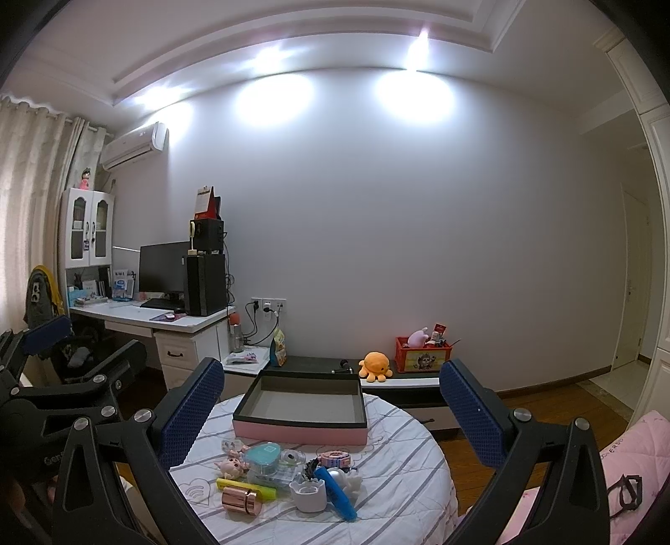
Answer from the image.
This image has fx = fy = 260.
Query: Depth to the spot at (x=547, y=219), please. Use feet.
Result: 4.7 feet.
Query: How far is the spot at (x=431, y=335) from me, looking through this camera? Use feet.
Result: 5.2 feet.
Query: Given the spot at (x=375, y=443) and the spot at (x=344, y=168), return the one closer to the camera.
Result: The spot at (x=375, y=443).
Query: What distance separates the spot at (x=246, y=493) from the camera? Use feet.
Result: 0.9 feet.
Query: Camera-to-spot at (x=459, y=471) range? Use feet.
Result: 3.2 feet.
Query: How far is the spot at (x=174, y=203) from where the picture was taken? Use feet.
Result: 5.5 feet.
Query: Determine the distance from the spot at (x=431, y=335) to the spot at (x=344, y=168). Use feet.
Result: 4.0 feet.
